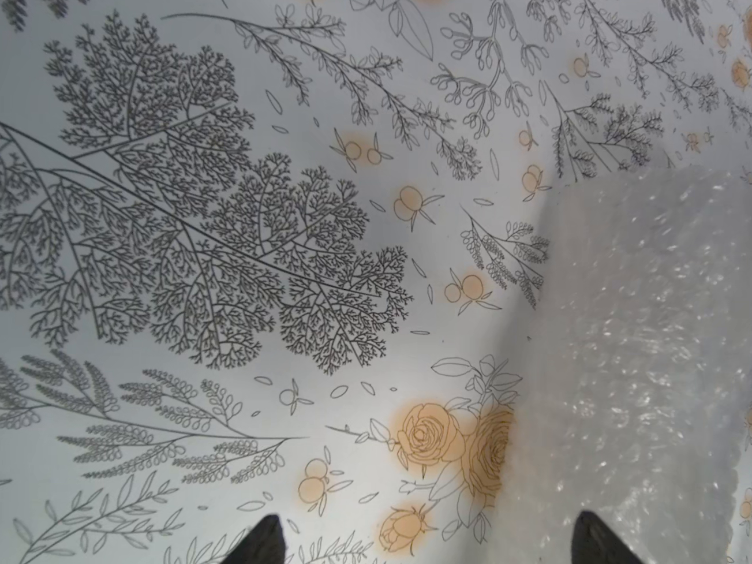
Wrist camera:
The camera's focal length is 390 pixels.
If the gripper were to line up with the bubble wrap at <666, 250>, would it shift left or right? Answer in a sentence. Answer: Relative to the gripper, the bubble wrap at <666, 250> is on the right.
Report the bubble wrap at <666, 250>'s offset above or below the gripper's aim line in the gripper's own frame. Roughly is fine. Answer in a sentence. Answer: In the gripper's own frame, the vertical correction needed to align with the bubble wrap at <666, 250> is 4 centimetres up.
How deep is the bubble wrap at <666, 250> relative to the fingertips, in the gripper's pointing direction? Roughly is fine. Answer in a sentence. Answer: Projected onto the approach axis, the distance from the fingertips to the bubble wrap at <666, 250> comes to 7 centimetres.
